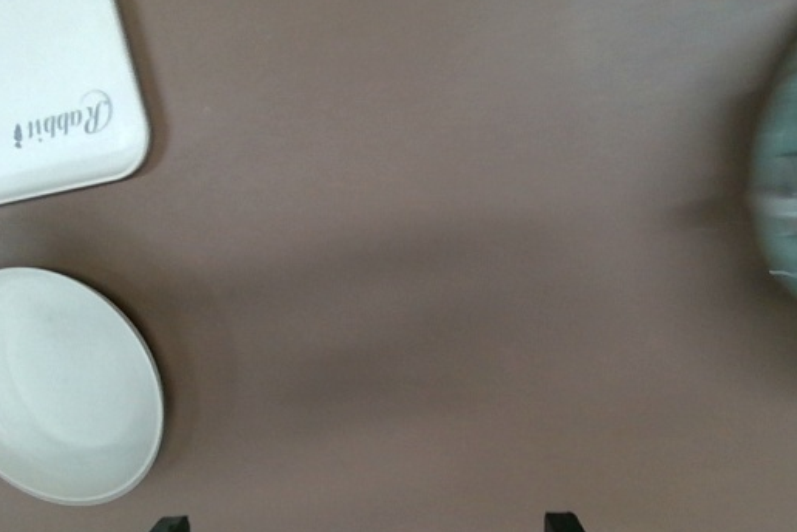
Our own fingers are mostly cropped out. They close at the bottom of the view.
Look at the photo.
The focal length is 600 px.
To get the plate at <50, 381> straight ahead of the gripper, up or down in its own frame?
It's down.
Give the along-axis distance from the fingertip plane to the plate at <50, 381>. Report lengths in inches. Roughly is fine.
13 inches from the fingertips.
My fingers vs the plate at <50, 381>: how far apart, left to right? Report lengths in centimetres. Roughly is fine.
My estimate is 28 centimetres left.
